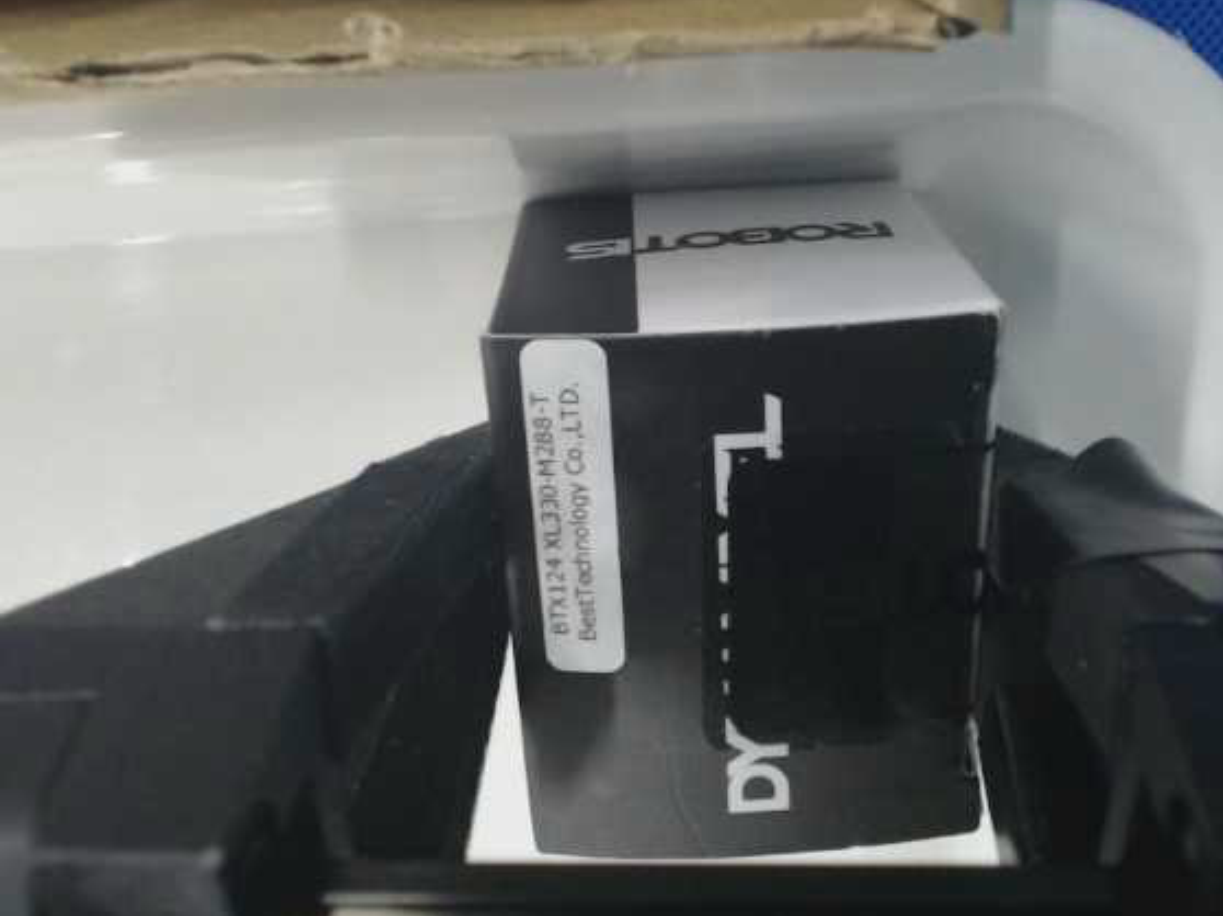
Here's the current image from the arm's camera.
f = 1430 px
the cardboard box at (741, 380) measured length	6.7 centimeters.
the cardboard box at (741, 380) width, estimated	4.2 centimeters.
